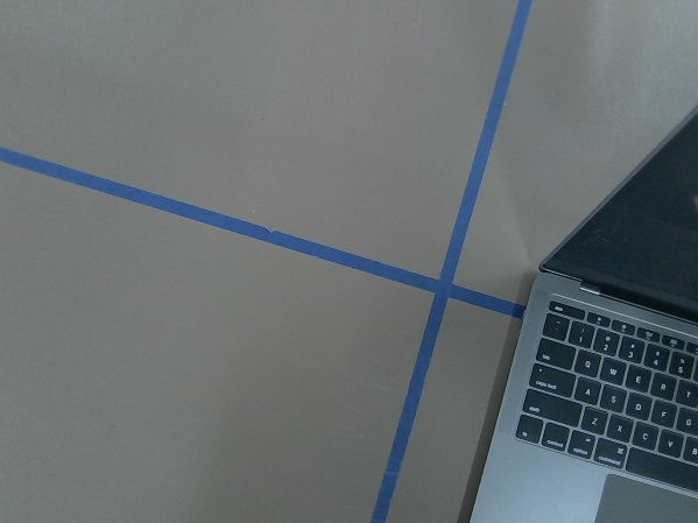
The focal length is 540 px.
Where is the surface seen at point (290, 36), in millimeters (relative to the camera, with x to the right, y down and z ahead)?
(-44, -171, 411)

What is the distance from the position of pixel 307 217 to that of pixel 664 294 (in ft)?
0.85

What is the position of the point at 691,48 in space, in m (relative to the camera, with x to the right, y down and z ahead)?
(0.269, -0.167, 0.420)

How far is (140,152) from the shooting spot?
1.313 ft

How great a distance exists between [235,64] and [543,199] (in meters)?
0.25

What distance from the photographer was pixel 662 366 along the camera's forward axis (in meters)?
0.39

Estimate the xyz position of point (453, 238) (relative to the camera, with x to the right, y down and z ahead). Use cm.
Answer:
(7.8, -1.7, 40.1)

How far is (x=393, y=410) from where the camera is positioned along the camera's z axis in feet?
1.27

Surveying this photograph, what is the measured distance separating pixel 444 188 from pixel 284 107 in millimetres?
134

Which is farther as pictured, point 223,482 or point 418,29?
point 418,29

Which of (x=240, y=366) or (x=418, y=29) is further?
(x=418, y=29)

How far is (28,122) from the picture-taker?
1.311 ft

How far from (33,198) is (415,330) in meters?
0.29

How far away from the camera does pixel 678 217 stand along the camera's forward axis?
0.935 ft

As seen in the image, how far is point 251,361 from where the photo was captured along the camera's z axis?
0.39m

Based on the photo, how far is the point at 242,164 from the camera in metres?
0.40

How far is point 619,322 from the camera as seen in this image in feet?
1.29

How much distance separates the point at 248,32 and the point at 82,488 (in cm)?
35.2

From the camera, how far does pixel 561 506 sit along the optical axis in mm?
378

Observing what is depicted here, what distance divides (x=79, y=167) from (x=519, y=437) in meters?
0.37

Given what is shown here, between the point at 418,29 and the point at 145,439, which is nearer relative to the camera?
the point at 145,439
